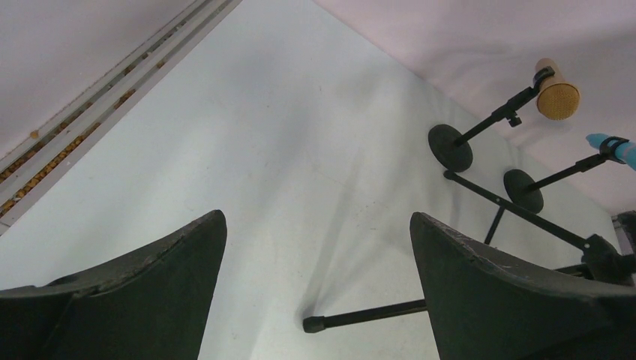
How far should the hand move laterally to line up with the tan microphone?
12.7 in right.
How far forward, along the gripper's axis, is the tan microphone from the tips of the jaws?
Around 10.9 in.
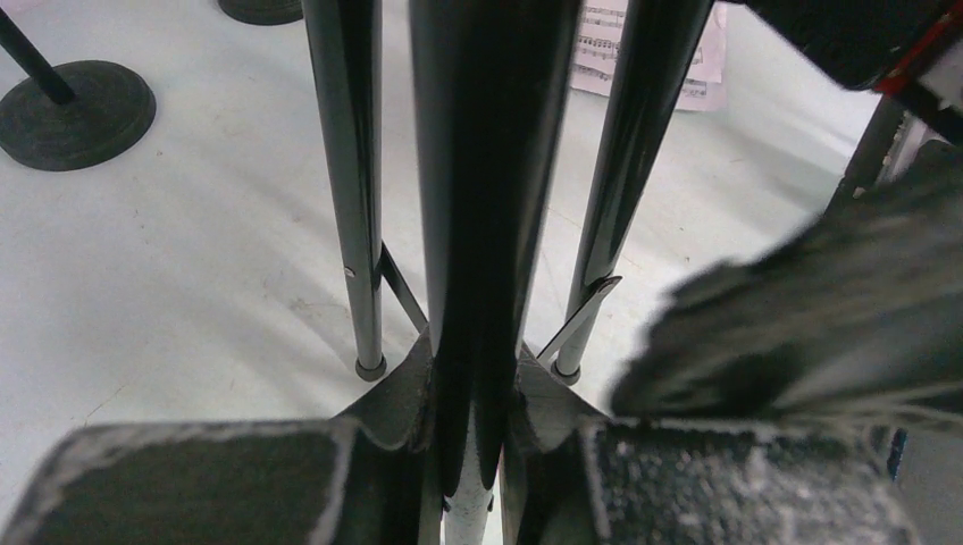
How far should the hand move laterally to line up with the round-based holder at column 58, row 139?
12.7 in left.
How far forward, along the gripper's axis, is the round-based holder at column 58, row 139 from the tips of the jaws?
Around 9.2 in.
